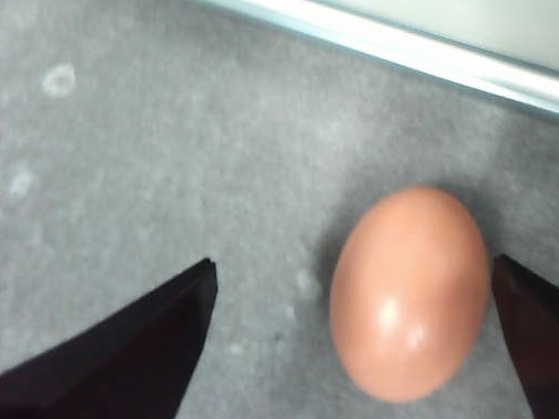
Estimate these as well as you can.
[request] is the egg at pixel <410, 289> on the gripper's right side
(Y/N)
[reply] Y
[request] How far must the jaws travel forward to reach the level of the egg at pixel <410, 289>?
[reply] 0.6 centimetres along the approach axis.
